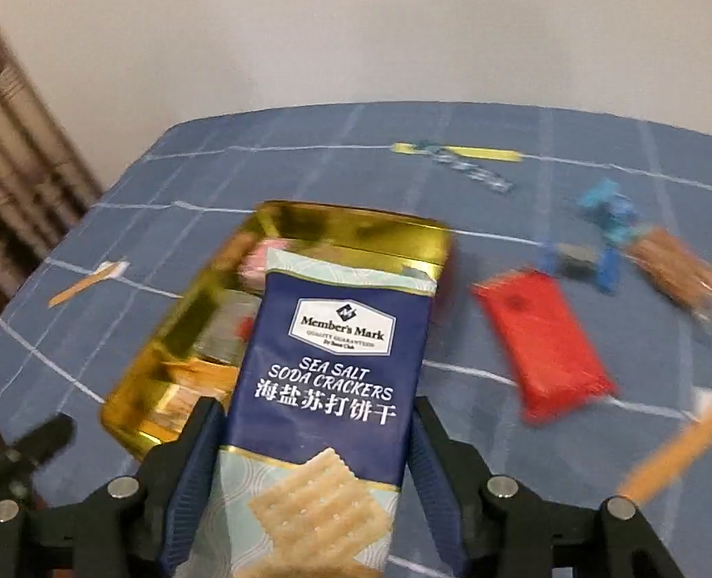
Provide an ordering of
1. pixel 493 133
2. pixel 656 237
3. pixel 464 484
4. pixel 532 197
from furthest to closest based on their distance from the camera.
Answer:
pixel 493 133 → pixel 532 197 → pixel 656 237 → pixel 464 484

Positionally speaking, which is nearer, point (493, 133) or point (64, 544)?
point (64, 544)

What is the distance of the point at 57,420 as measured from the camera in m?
0.170

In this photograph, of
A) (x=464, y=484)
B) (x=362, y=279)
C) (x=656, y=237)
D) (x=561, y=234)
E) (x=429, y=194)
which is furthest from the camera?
(x=429, y=194)

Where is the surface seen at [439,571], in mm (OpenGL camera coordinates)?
(49, -150, -186)

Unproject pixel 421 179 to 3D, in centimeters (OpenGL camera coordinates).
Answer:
(6.6, 10.8, -40.5)

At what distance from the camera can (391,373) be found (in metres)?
0.115

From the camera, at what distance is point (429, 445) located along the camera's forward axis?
95mm

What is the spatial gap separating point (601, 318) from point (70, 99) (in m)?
1.106

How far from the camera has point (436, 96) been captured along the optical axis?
1.637ft

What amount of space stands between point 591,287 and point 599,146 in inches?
7.75

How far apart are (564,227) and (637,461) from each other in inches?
7.77

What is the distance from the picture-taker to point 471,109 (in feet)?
1.546

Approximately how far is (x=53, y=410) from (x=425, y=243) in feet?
1.229

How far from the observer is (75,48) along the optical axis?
24.80 inches

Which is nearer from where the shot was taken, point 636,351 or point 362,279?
point 362,279

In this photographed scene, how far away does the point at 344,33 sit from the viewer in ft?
1.553

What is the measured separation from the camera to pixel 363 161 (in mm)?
449

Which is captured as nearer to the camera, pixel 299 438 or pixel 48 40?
pixel 299 438

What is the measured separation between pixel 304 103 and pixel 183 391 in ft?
1.561

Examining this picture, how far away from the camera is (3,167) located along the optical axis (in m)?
0.765

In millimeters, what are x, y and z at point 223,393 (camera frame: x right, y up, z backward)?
(-86, -69, -263)

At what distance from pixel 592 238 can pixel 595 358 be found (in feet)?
0.392
